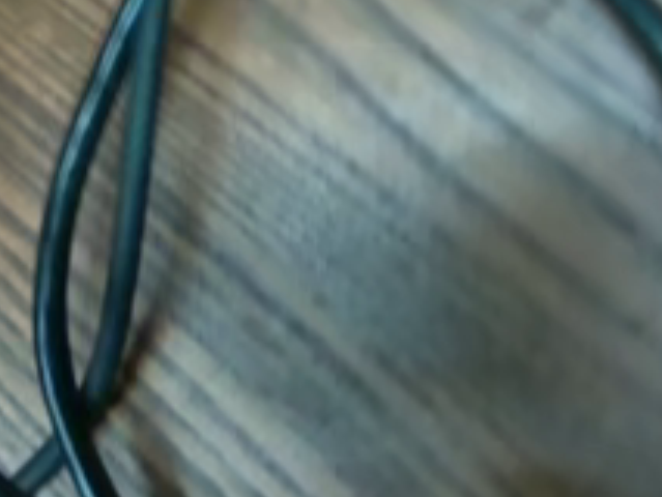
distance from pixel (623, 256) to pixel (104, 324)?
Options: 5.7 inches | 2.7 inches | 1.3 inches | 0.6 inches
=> 2.7 inches
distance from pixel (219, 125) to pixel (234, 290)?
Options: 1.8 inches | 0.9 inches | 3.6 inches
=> 0.9 inches
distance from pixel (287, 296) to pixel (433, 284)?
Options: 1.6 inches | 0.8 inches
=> 0.8 inches
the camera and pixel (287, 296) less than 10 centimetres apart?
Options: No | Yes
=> No
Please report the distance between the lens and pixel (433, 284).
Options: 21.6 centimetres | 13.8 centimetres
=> 13.8 centimetres
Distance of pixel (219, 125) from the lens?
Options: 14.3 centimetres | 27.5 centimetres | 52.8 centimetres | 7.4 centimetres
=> 14.3 centimetres
